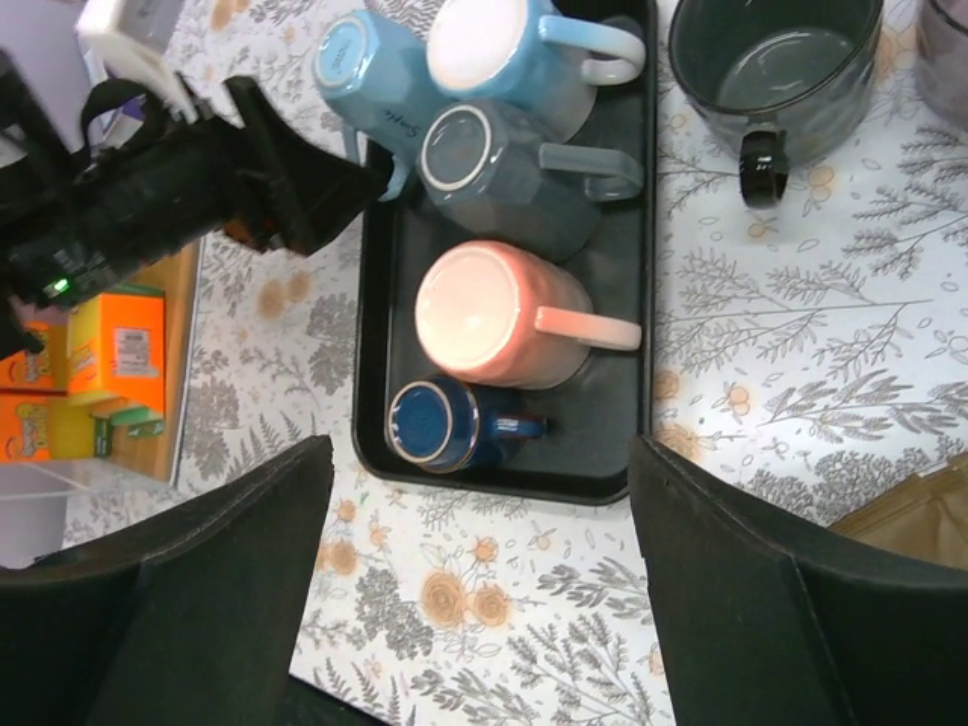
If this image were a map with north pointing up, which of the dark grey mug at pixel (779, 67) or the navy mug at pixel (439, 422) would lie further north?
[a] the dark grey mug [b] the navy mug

a

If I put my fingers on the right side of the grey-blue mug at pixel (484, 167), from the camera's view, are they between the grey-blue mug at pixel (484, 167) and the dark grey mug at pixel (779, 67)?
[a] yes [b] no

a

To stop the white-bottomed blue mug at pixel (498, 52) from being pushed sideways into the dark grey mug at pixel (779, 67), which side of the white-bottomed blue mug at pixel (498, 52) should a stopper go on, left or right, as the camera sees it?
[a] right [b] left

a

